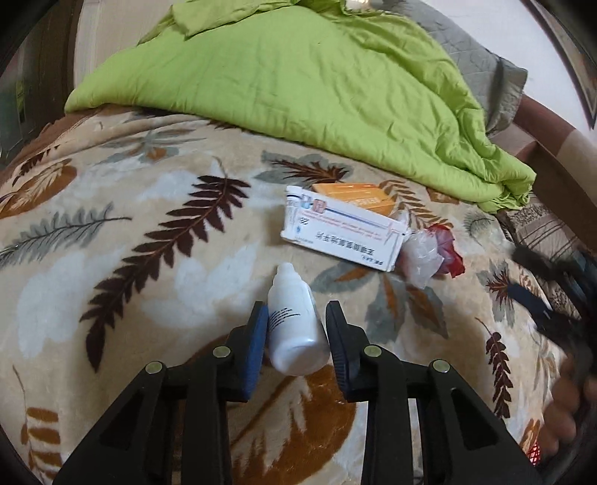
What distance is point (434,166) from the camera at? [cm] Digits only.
40.6
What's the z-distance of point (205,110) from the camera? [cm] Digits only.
32.7
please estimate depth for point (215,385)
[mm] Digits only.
60
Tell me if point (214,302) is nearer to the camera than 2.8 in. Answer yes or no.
no
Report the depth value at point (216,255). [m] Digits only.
0.180
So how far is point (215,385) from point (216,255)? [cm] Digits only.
13.2
